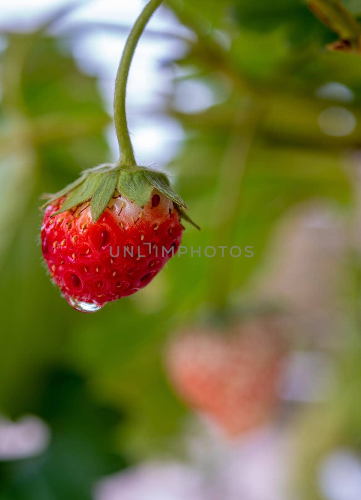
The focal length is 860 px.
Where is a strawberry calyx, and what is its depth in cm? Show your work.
Position in the image: (111, 183)
Endpoints: (43, 195), (171, 187)
Size in the image = sqrt((171 - 43)^2 + (195 - 187)^2) = 128 px
True size: about 2.2 cm
Distance = focal length * true size / size in the image = 860 * 2.2 / 128 = 14.8 cm
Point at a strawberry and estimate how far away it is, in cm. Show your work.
Position in the image: (110, 234)
Endpoints: (59, 287), (166, 177)
Size in the image = sqrt((166 - 59)^2 + (287 - 177)^2) = 153 px
True size: about 2.7 cm
Distance = focal length * true size / size in the image = 860 * 2.7 / 153 = 15.2 cm
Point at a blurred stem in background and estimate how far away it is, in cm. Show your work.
Position in the image: (230, 201)
Endpoints: (215, 309), (247, 99)
Size in the image = sqrt((247 - 215)^2 + (309 - 99)^2) = 212 px
True size: about 5.7 cm
Distance = focal length * true size / size in the image = 860 * 5.7 / 212 = 23.1 cm
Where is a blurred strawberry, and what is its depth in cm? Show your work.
Position in the image: (229, 372)
Endpoints: (167, 367), (279, 376)
Size in the image = sqrt((279 - 167)^2 + (376 - 367)^2) = 112 px
True size: about 3.3 cm
Distance = focal length * true size / size in the image = 860 * 3.3 / 112 = 25.3 cm
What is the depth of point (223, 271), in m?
0.236
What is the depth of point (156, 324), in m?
0.292
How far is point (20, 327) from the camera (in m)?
0.274
